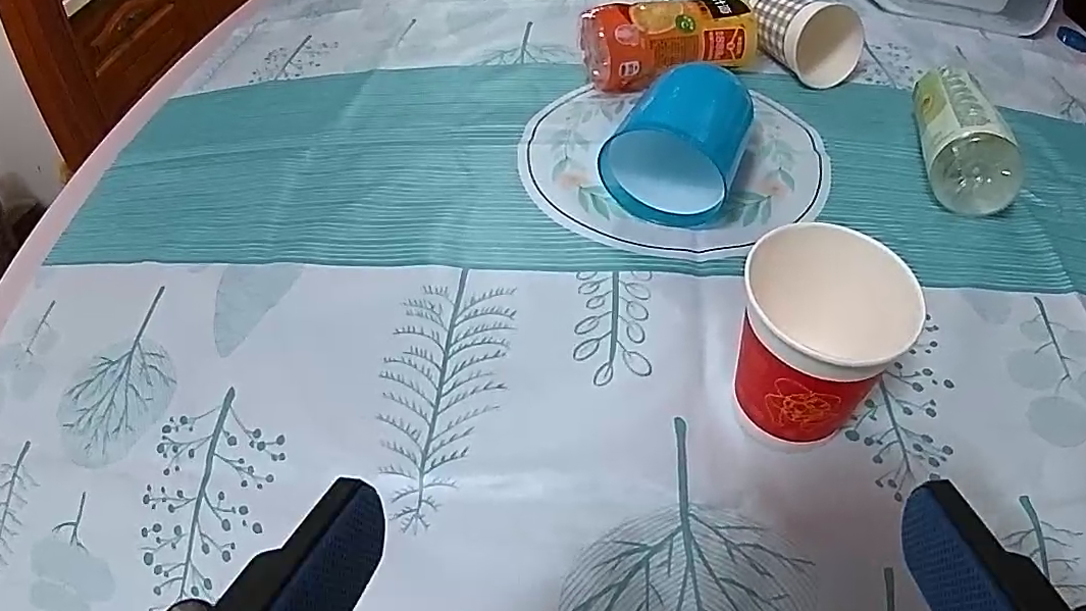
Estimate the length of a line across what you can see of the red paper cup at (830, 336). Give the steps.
Actual size: about 8.9 cm
Edge pixels: (820, 441), (842, 226)
Apparent size = sqrt((842 - 820)^2 + (441 - 226)^2) = 216 px
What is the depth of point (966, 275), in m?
0.337
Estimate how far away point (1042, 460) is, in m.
0.258
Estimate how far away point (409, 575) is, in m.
0.222
